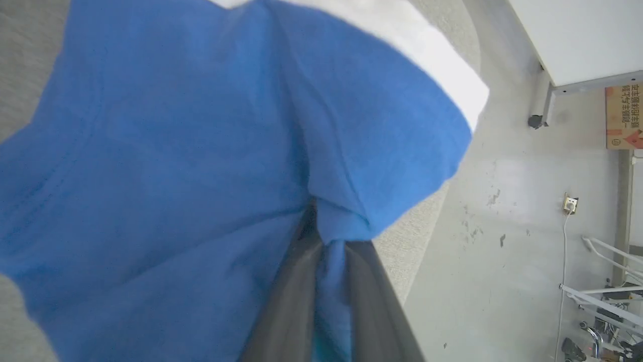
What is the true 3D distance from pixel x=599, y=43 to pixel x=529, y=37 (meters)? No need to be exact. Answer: I get 0.21 m.
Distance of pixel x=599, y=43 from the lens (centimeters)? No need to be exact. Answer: It's roughly 78 cm from the lens.
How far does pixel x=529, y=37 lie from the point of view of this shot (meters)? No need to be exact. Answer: It's roughly 0.90 m from the lens.
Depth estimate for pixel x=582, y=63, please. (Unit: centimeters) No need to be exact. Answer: It's about 82 cm away.
